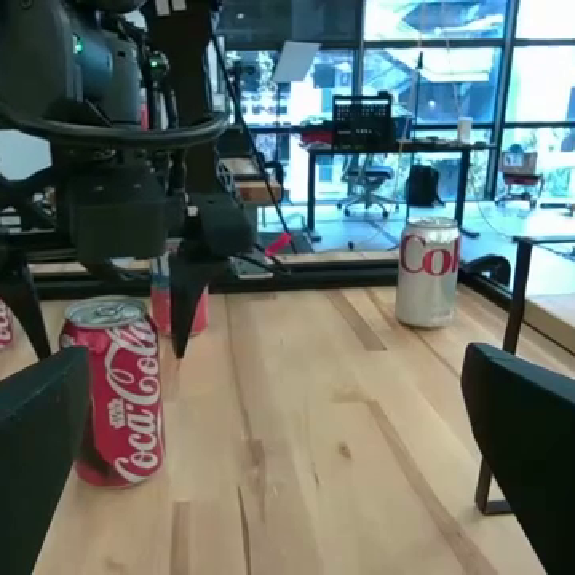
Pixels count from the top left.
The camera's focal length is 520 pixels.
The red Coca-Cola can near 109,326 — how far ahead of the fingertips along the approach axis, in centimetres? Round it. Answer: 21 centimetres
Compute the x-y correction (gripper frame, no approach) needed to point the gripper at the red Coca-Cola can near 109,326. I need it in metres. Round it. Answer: 0.10 metres left and 0.09 metres down
